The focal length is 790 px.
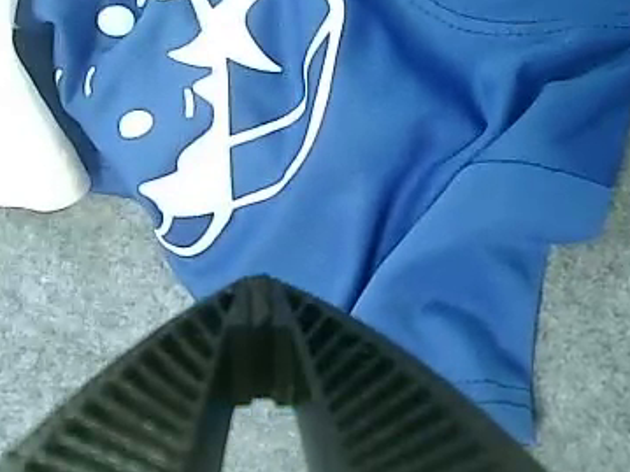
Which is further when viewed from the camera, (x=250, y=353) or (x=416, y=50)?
(x=416, y=50)

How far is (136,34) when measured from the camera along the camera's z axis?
0.250 metres

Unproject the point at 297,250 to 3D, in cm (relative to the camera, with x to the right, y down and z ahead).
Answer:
(-0.6, 0.4, 25.1)

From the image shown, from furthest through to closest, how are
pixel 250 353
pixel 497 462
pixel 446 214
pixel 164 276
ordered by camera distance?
1. pixel 164 276
2. pixel 446 214
3. pixel 250 353
4. pixel 497 462

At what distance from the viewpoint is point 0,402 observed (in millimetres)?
306

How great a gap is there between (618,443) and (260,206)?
5.34 inches

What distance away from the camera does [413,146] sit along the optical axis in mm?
238

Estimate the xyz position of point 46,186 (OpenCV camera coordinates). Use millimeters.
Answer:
(-91, -17, 268)

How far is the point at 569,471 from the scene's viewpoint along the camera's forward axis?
26.2 cm

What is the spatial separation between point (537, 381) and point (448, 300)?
0.137 ft

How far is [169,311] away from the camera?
0.945 ft

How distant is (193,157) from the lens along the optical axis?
245mm

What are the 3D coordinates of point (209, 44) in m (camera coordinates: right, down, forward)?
(-0.033, -0.060, 0.244)

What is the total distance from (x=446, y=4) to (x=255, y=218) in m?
0.092

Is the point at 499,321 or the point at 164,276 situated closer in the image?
the point at 499,321

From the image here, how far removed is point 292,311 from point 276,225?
12.7 centimetres

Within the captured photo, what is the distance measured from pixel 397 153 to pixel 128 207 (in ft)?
0.340

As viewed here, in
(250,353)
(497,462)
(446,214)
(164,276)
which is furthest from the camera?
(164,276)

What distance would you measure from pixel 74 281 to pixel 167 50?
0.099 metres

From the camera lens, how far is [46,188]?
0.269 metres

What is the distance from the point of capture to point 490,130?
0.232 meters

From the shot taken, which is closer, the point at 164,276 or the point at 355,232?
the point at 355,232

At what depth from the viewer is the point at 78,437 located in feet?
0.310
